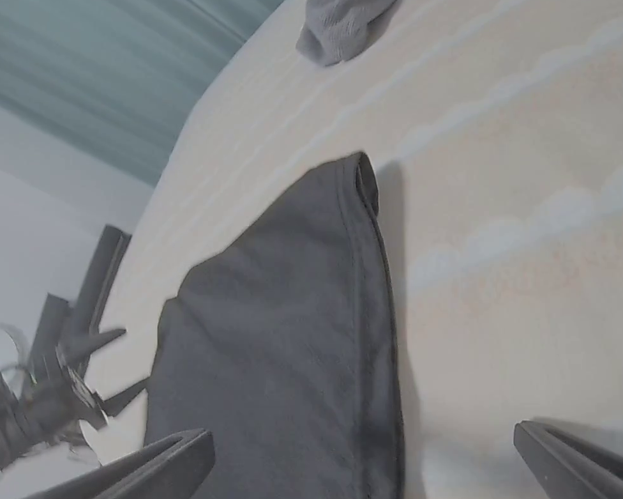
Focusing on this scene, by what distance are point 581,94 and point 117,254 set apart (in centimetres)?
277.3

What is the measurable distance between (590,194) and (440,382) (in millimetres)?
85

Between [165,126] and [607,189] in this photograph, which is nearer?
[607,189]

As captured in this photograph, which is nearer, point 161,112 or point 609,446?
point 609,446

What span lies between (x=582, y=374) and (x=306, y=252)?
0.142 metres

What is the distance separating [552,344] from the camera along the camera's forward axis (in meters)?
0.082

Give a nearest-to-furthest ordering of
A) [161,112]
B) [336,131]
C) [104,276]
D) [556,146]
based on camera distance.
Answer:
[556,146] < [336,131] < [161,112] < [104,276]

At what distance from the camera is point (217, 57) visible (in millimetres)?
1581

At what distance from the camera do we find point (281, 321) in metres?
0.188

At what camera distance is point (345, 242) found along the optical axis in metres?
0.164

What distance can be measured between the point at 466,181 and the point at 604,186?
0.058 meters

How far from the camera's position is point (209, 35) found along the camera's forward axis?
4.838ft

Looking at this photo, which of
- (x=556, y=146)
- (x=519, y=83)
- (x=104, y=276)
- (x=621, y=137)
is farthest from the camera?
(x=104, y=276)

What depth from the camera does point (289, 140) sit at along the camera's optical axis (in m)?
0.315

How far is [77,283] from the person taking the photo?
7.330ft

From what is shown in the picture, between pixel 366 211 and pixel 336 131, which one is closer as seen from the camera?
pixel 366 211

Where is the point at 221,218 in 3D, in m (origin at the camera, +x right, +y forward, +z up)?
(-0.104, 0.382, 0.036)

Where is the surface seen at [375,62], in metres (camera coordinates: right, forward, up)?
(0.050, 0.251, 0.155)

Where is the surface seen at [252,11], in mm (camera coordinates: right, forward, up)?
(-295, 1340, 1087)

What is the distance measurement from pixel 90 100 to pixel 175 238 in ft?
6.753

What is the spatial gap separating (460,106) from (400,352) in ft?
0.418

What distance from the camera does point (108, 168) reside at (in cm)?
245.7

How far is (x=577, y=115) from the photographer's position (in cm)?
10.1
